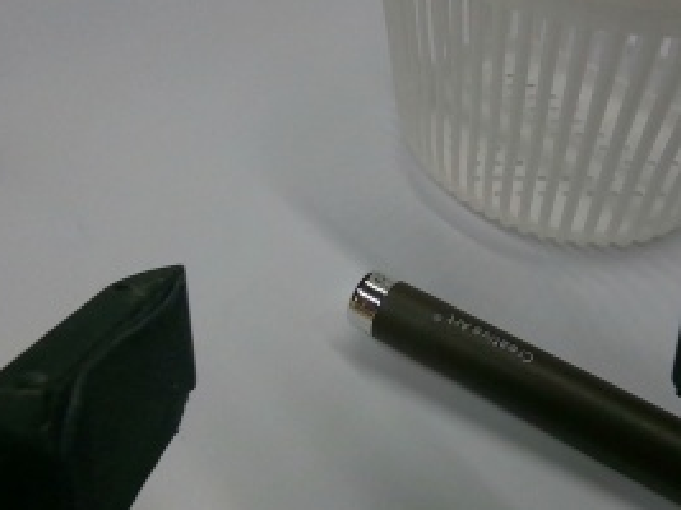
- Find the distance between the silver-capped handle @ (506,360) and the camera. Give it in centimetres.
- 14.2 cm, roughly.
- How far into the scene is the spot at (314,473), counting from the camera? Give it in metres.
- The camera is 0.151 m from the spot at (314,473).
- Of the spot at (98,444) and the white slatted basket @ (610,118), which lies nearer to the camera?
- The nearer one is the spot at (98,444).
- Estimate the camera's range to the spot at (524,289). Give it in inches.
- Roughly 7.0 in.
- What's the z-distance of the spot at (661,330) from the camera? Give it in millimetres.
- Estimated at 160 mm.
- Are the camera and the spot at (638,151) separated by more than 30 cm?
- No.
